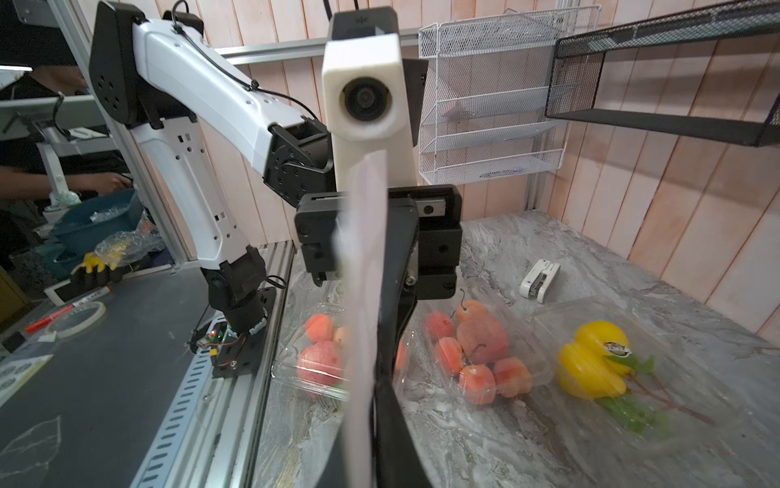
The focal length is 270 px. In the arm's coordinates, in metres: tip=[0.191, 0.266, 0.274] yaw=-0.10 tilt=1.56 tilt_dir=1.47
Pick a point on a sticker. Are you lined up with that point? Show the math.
Sticker: at (621, 351)
Going straight down, the gripper lands: below the image
Error right in the image ~ 0.271 m
Error up in the image ~ 0.167 m
Image right, in the arm's axes = (cos(yaw), sin(yaw)) = (cos(-0.10), sin(-0.10)) = (0.995, -0.100)
Image up, in the arm's axes = (-sin(yaw), cos(yaw)) = (0.100, 0.995)
Move = error right * image right + error up * image up = 0.271 * (0.995, -0.100) + 0.167 * (0.100, 0.995) = (0.286, 0.139) m
Target = tip + move = (0.191, 0.266) + (0.286, 0.139) = (0.477, 0.405) m
Length of the move = sqrt(0.286**2 + 0.139**2) = 0.318 m
Lined up (within 0.02 m)? 0.318 >= 0.02, so no
